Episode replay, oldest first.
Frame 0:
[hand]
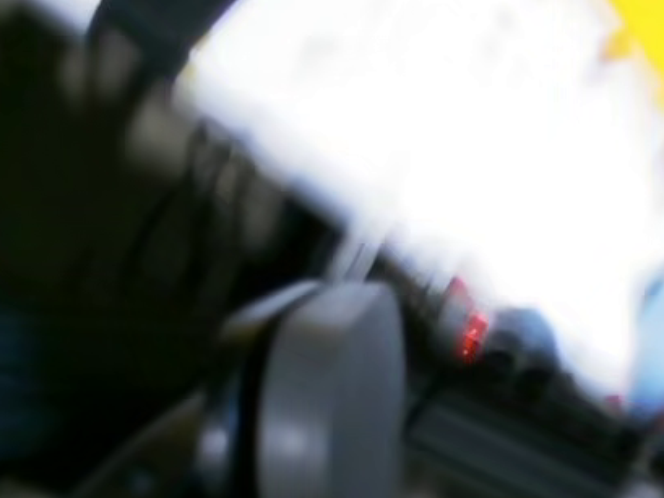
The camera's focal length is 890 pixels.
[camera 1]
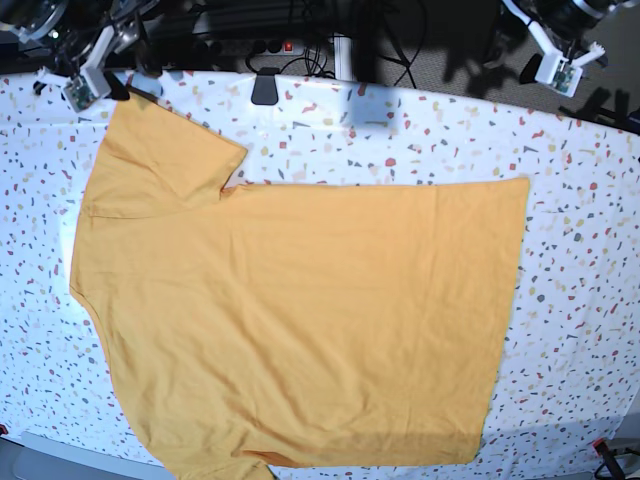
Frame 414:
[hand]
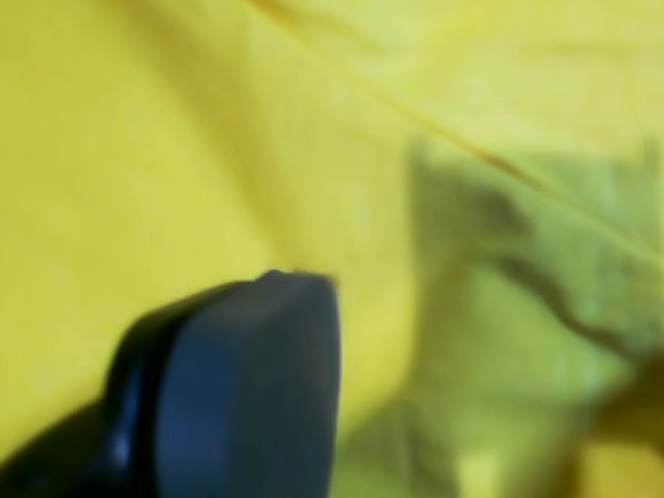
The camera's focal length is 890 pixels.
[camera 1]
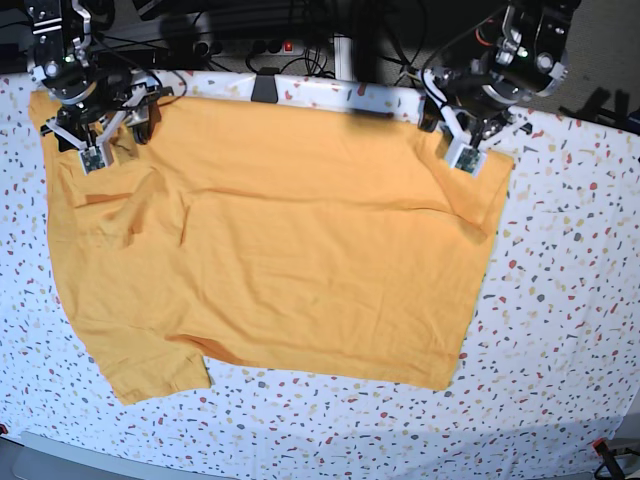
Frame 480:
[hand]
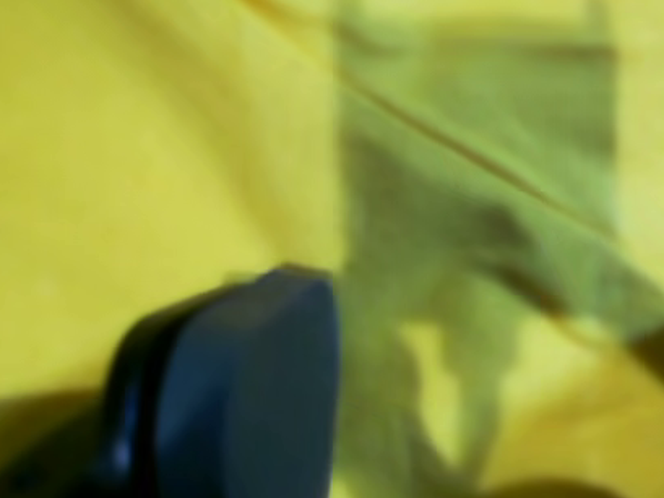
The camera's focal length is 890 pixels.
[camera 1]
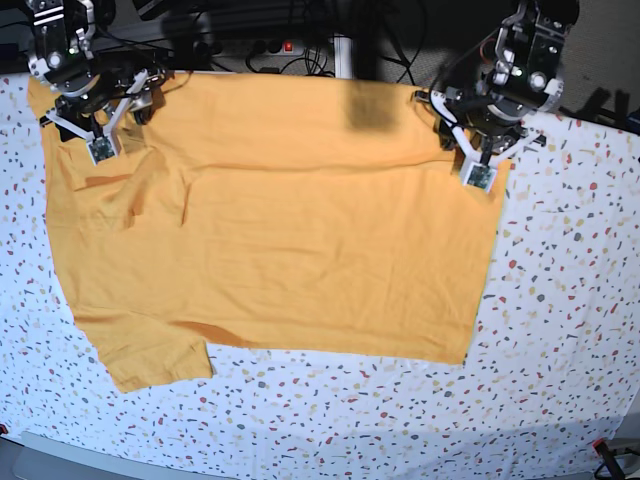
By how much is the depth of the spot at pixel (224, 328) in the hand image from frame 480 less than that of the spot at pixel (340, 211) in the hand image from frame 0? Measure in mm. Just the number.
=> 130
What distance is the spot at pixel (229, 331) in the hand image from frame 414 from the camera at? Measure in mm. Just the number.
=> 87
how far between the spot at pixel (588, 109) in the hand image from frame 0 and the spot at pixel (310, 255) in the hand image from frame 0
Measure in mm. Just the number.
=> 74
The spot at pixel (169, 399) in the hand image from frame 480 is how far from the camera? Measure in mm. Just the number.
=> 81
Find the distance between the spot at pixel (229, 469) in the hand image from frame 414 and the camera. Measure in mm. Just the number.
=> 83
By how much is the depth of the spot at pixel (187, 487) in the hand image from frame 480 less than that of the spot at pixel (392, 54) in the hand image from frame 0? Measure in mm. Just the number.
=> 139
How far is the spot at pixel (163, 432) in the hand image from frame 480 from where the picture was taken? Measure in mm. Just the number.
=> 80
